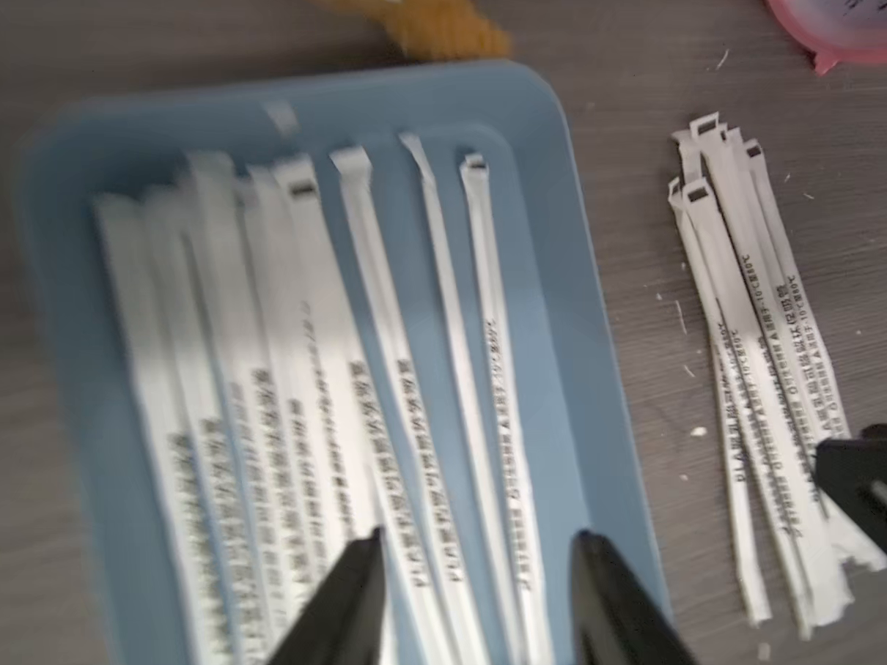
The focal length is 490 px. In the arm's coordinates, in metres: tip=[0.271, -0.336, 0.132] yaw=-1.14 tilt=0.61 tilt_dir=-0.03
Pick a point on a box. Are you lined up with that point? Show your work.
Box: pixel (71, 322)
Where the gripper would land if lowered vertically: (386, 445)
Gap right in the picture ≈ -0.104 m
Gap up in the picture ≈ 0.047 m
Picture right, in the arm's axes = (cos(yaw), sin(yaw)) = (cos(-1.14), sin(-1.14)) = (0.418, -0.909)
Picture up, in the arm's axes = (-sin(yaw), cos(yaw)) = (0.909, 0.418)
Move = gap right × picture right + gap up × picture up = -0.104 × (0.418, -0.909) + 0.047 × (0.909, 0.418) = (-0.001, 0.114) m
Target = tip + move = (0.271, -0.336) + (-0.001, 0.114) = (0.270, -0.222) m
Distance to move = √((-0.001)² + 0.114²) = 0.114 m
Lined up (within 0.02 m)? 0.114 ≥ 0.02, so no
